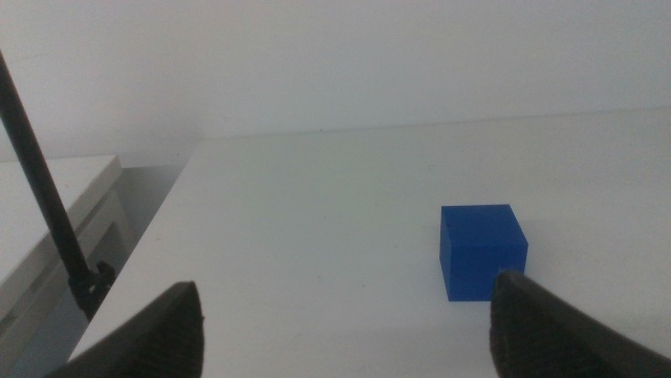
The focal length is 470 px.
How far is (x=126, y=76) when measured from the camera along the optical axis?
605mm

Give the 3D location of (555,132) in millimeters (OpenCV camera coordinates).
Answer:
(255, -69, 565)

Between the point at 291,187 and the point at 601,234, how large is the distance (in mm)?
294

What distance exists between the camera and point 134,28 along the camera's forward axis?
1.885 feet

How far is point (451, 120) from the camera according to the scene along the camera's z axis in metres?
0.625

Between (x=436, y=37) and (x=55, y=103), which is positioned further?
(x=55, y=103)

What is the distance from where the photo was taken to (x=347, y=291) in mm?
360

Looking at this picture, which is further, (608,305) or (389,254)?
(389,254)

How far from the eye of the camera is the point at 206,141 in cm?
64.6

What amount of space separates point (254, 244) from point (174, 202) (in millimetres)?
131

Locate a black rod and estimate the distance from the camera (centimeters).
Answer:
(47, 200), 42.3 centimeters

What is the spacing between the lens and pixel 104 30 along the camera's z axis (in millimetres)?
577

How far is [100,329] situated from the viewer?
1.133 ft

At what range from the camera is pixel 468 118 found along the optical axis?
62.3cm

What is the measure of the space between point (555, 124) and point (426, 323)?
0.375 metres

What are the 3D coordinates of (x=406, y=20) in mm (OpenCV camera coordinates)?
(78, -202, 563)

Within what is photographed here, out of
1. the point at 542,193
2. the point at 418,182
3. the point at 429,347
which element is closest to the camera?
the point at 429,347

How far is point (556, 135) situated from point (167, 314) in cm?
55.2
